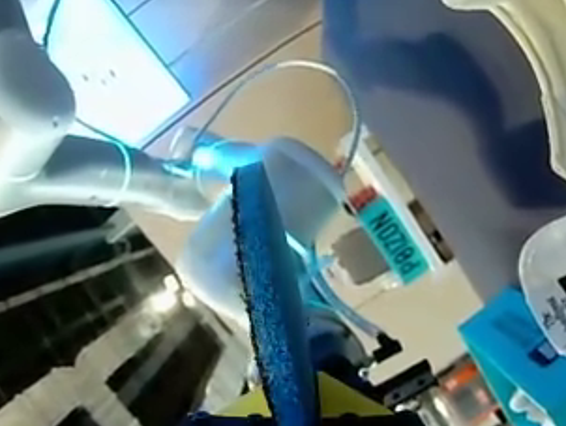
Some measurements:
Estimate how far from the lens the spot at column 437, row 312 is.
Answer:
around 246.0 centimeters
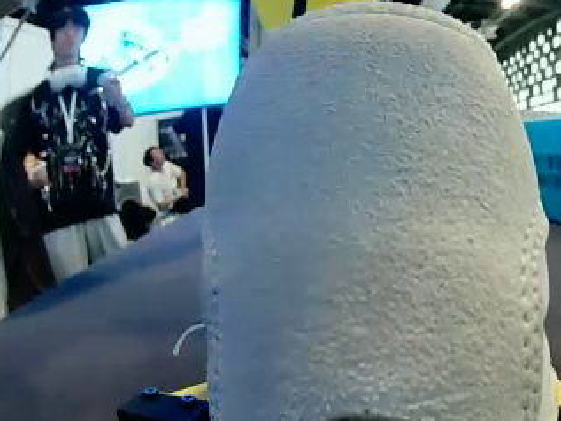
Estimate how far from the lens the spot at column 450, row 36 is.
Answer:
around 5.8 centimeters
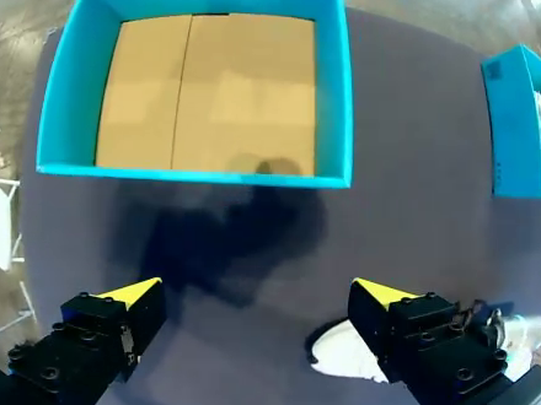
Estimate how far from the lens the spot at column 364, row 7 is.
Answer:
around 36.4 centimeters
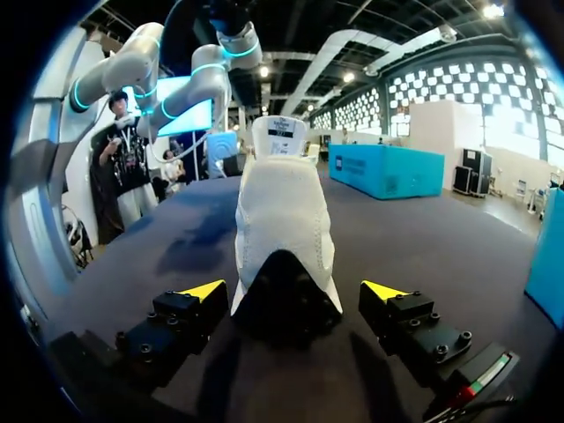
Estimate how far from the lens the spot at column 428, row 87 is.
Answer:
around 342.8 centimeters
